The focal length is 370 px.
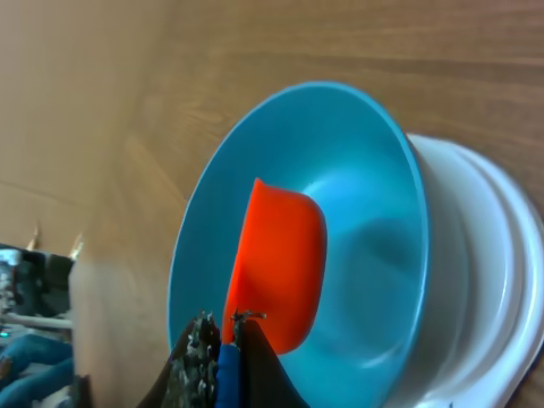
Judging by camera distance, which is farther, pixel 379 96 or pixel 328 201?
pixel 379 96

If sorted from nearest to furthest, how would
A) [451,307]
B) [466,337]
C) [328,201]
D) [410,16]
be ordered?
[451,307] → [466,337] → [328,201] → [410,16]

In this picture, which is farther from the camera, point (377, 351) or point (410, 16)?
point (410, 16)

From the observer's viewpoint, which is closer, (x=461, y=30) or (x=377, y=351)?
(x=377, y=351)

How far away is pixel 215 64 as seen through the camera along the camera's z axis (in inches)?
21.26

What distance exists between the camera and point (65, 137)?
829 mm

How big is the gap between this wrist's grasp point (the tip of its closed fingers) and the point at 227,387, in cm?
2.8

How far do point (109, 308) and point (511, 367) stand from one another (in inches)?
23.12

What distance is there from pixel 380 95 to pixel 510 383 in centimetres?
19.5

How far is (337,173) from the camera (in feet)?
0.72

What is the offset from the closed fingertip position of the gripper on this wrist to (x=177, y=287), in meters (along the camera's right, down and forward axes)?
(-0.049, 0.018, 0.131)

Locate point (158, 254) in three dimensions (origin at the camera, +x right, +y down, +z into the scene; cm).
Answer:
(-16.1, 7.1, 50.6)

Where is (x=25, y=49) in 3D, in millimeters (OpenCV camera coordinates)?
(-521, -328, 724)

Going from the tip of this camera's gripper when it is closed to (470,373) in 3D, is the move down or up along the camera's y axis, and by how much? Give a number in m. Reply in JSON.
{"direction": "down", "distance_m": 0.034}

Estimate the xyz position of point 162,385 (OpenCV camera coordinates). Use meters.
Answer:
(-0.018, 0.030, 0.059)

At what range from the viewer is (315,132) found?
202mm

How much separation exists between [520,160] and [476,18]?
101mm

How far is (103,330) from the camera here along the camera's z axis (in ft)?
1.94

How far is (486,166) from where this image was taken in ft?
0.60

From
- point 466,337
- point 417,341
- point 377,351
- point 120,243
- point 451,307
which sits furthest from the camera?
point 120,243

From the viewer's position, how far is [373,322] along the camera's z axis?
7.35 inches

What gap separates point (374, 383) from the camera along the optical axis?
0.17 m

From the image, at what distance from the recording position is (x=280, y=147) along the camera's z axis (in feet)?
0.72

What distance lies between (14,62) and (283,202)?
0.86 meters

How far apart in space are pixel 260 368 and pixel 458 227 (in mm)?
114

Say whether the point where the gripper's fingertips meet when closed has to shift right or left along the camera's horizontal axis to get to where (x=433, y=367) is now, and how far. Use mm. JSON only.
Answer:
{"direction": "right", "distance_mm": 65}

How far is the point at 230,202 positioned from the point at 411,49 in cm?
16.8
